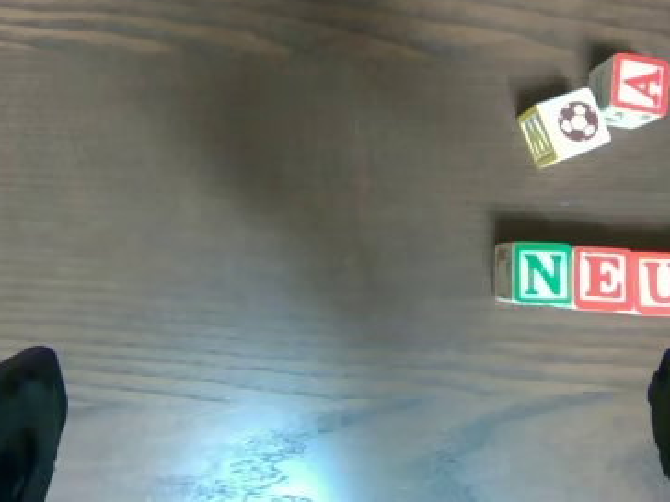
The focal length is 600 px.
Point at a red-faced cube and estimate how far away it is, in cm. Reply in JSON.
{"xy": [632, 78], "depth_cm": 30.5}
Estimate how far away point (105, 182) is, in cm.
30.7
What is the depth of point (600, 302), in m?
0.285
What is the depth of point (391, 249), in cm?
31.2
